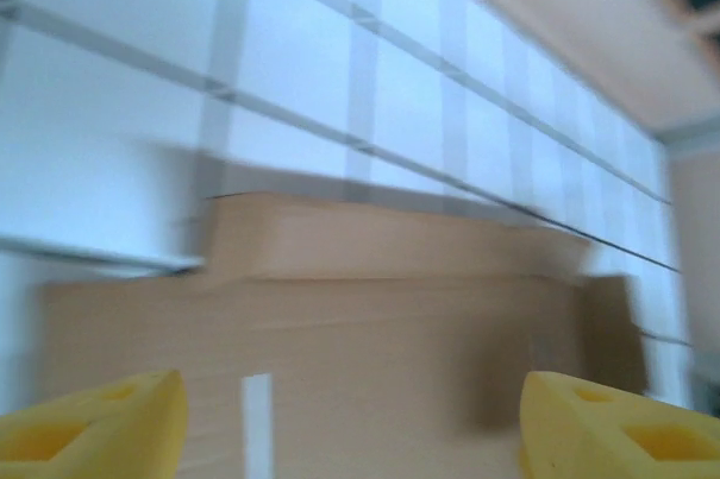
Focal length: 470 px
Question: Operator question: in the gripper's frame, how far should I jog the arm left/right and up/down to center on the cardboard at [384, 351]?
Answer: right by 22 millimeters / down by 131 millimeters

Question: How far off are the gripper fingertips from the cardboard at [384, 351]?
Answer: about 207 millimeters

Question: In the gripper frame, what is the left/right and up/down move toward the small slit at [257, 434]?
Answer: left by 46 millimeters / down by 126 millimeters

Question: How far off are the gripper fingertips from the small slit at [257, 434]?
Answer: about 163 millimeters

